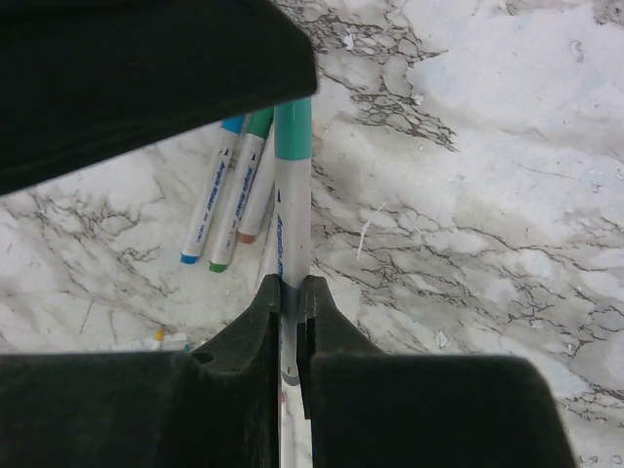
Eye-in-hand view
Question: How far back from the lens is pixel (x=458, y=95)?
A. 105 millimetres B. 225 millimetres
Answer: B

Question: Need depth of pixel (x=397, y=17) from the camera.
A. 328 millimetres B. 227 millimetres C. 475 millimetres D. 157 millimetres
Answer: B

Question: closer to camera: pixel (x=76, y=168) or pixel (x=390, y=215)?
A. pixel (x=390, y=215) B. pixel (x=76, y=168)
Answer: B

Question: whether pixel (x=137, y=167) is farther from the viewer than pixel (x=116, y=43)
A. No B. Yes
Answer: B

